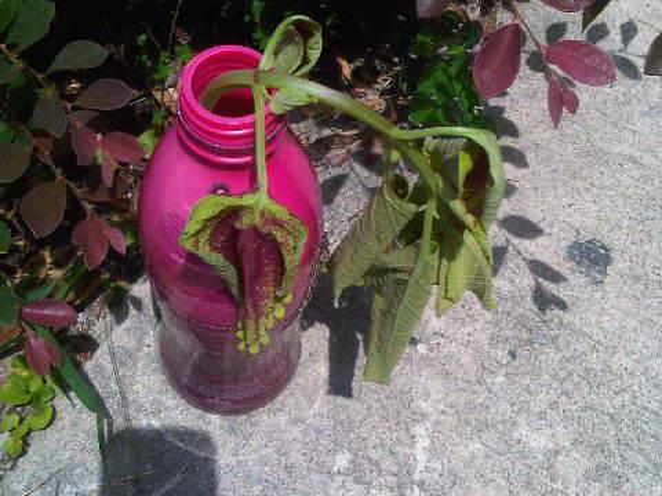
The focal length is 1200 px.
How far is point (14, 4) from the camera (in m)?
0.51
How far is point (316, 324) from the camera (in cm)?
66.2
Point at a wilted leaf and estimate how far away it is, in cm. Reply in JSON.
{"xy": [248, 256], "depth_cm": 46.4}
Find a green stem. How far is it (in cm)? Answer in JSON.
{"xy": [261, 146], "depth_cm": 45.2}
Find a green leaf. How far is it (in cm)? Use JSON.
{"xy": [397, 312], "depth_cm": 50.5}
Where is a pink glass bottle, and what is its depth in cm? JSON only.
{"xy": [195, 280], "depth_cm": 51.5}
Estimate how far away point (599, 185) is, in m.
0.72
